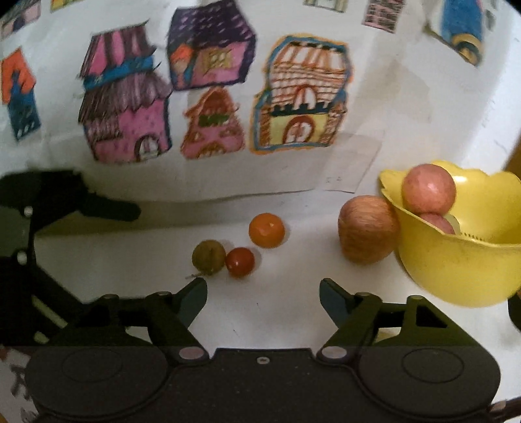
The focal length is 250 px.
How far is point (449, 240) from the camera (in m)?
0.136
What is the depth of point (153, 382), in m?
0.041
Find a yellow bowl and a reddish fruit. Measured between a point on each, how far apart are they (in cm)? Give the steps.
Yellow bowl: pixel (465, 273), depth: about 13.7 cm
Reddish fruit: pixel (239, 259), depth: about 20.0 cm
Offset in the image plane: about 17.6 cm
Depth offset = 20.0 - 13.7 = 6.3 cm
Total distance = sqrt(offset in the image plane^2 + depth offset^2) = sqrt(17.6^2 + 6.3^2) = 18.7 cm
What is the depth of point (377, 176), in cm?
26.5
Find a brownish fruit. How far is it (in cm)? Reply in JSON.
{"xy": [368, 221], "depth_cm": 20.5}
